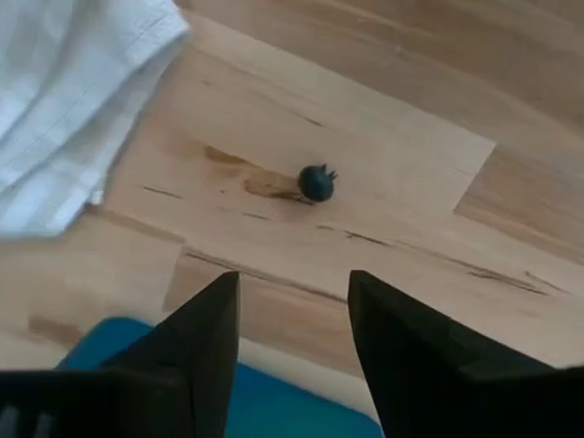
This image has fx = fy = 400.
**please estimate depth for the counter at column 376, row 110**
6.1 in.

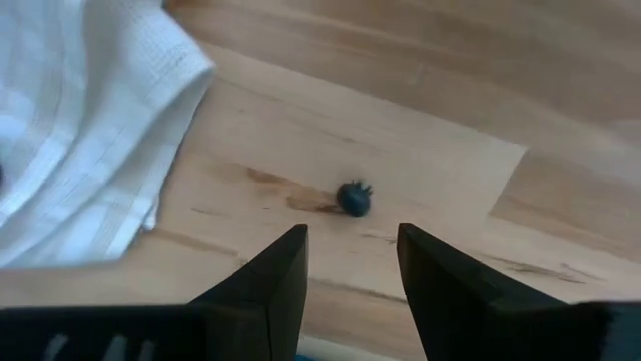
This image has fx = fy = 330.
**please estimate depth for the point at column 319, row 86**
4.8 in.

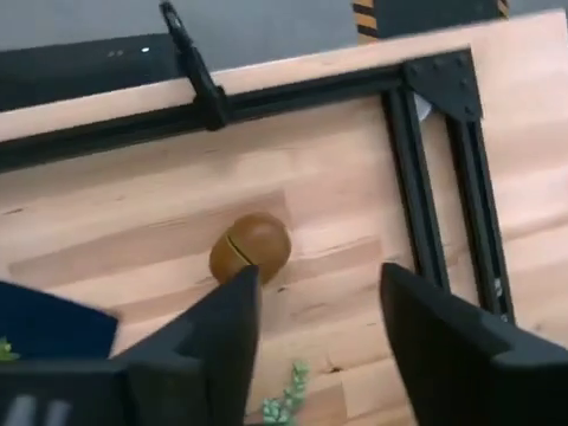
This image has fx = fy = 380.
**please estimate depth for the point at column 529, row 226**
14.0 in.

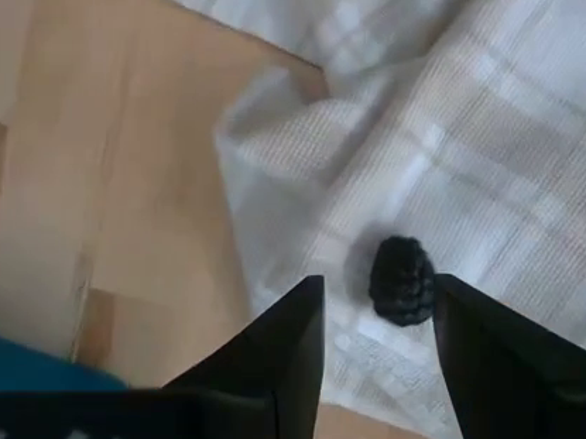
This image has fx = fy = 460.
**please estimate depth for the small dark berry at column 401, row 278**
5.6 in.

